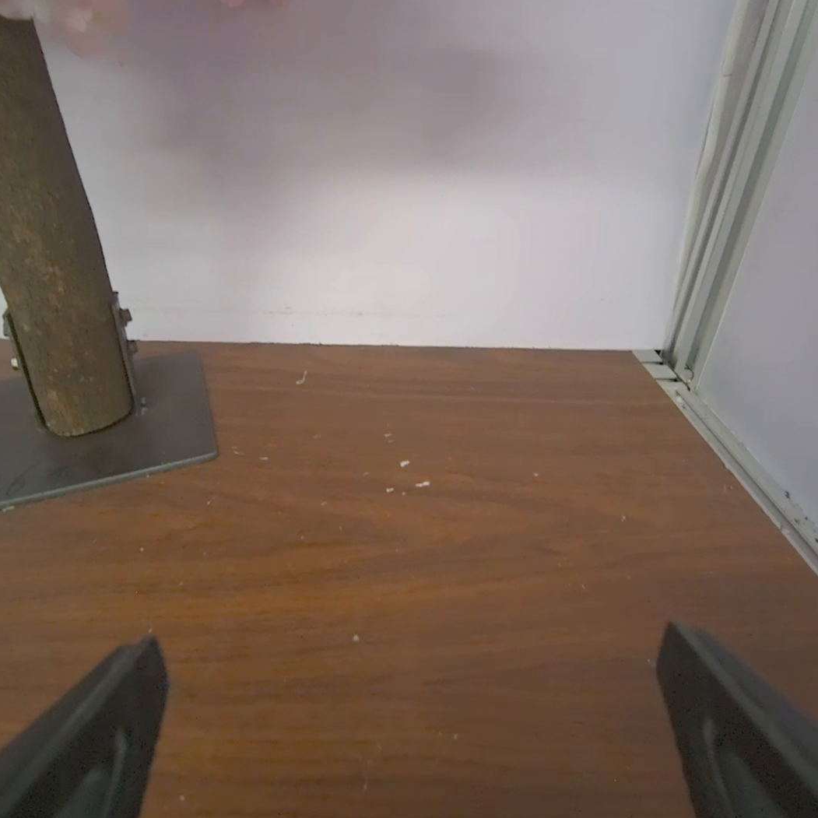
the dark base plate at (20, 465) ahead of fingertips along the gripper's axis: 0.200 m
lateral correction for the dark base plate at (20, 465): left
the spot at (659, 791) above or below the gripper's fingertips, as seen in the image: below
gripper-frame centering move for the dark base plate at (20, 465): left by 0.230 m / down by 0.106 m
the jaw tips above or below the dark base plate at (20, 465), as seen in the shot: below
